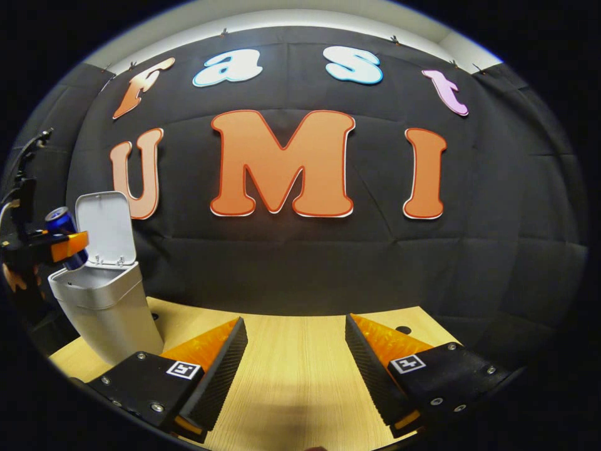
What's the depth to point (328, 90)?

Approximately 50.5cm.

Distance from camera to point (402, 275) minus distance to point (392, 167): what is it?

8.8cm behind.

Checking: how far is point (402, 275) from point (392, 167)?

43.2cm

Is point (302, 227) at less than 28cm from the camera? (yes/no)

No.

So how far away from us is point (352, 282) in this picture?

It's about 64.8cm away.

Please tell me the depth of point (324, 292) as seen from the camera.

64.8cm.

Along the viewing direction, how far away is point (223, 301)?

That's 63.9cm.

